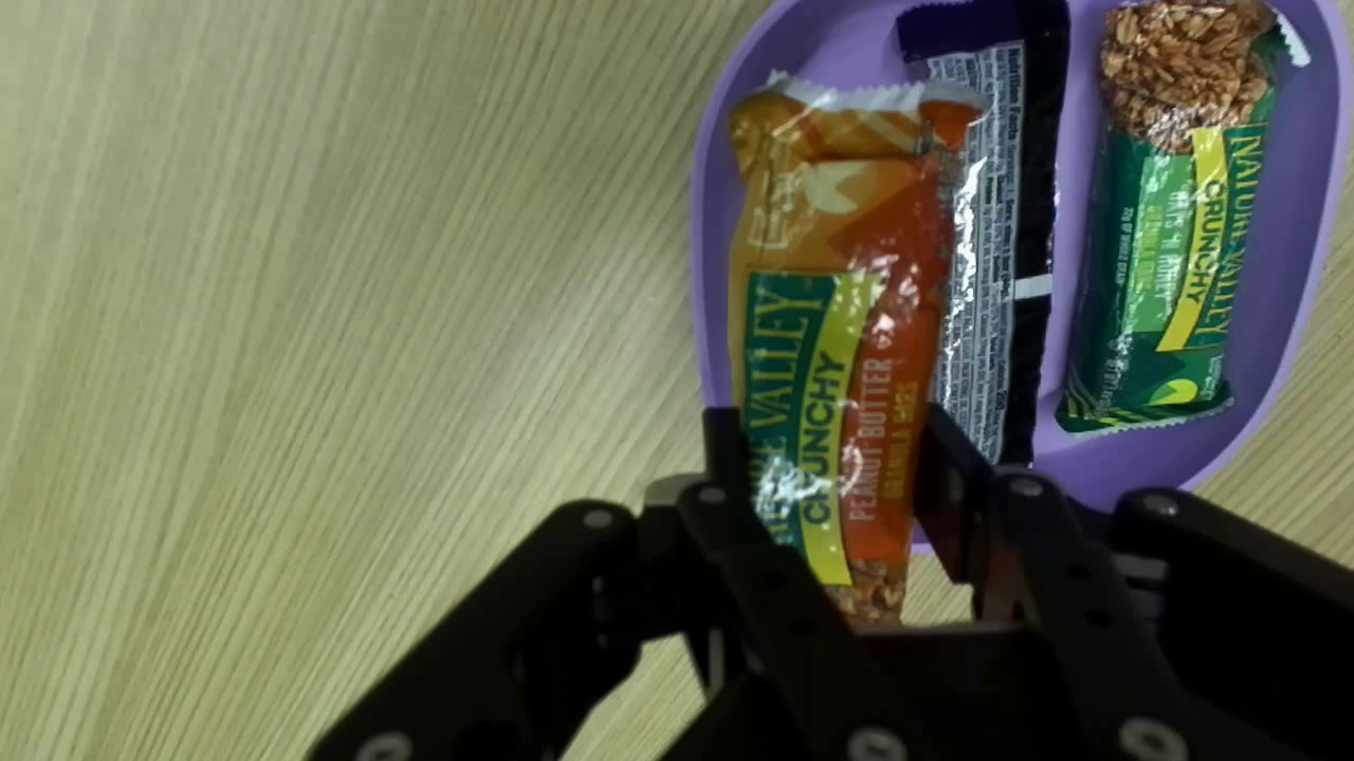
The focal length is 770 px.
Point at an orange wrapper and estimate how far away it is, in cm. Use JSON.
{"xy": [848, 165], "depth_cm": 13.5}
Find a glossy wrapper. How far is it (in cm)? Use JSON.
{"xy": [1187, 51], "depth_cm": 21.5}
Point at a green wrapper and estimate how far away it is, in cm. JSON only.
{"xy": [1172, 199], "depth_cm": 22.2}
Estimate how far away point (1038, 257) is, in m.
0.230
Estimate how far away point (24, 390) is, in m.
0.247
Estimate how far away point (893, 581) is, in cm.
16.0
